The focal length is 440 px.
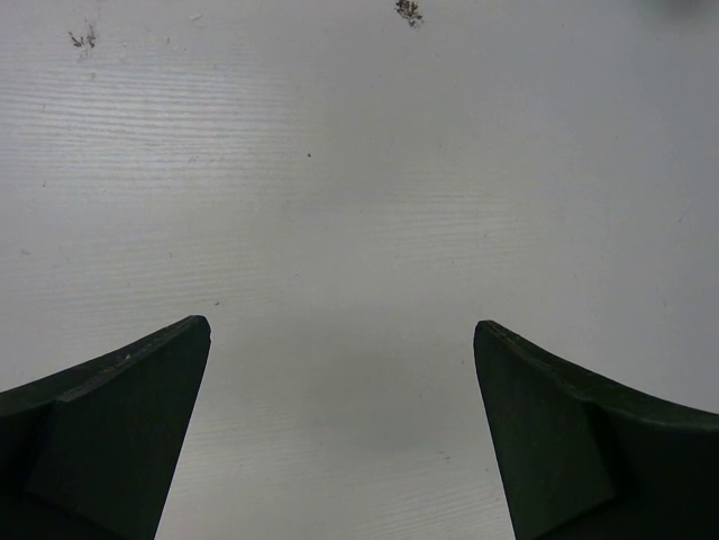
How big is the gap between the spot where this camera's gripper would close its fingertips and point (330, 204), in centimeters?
15.3

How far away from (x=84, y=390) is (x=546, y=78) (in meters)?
0.339

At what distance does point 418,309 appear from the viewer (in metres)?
0.308

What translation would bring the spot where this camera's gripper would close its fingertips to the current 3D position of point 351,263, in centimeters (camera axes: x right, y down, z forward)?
(0.3, -2.6, 14.5)

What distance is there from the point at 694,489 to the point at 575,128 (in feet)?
1.054

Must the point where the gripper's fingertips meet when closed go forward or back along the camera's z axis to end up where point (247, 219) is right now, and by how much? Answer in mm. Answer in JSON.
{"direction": "forward", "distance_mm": 128}

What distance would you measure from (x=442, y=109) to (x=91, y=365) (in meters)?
0.268

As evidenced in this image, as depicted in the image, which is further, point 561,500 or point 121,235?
point 121,235

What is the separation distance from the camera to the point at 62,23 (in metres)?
0.245

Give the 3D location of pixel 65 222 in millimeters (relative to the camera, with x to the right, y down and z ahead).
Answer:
(-170, -32, 255)

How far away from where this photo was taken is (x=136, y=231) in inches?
10.40

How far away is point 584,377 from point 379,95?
242mm

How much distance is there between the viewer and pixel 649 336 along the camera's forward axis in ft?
1.162

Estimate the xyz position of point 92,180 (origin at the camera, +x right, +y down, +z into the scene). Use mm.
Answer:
(-154, -57, 256)

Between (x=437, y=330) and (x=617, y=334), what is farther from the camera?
(x=617, y=334)

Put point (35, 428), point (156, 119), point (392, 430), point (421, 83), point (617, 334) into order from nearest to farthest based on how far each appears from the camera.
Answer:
point (35, 428) → point (156, 119) → point (421, 83) → point (392, 430) → point (617, 334)

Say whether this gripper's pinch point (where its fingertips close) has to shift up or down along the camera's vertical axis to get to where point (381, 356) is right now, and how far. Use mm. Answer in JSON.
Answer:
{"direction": "down", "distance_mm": 38}

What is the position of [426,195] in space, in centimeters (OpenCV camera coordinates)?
(4.9, -5.6, 30.1)

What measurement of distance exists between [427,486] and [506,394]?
9.48 inches

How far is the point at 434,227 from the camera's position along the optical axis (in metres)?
0.305

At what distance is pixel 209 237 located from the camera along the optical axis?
0.274 meters

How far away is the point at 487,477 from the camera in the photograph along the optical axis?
13.17 inches

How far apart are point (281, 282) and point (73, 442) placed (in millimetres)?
209

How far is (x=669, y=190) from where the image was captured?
1.128 ft

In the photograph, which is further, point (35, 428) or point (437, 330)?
point (437, 330)

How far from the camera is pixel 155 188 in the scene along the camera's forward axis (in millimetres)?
264

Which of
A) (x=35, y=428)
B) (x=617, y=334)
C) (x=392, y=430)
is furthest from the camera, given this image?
(x=617, y=334)
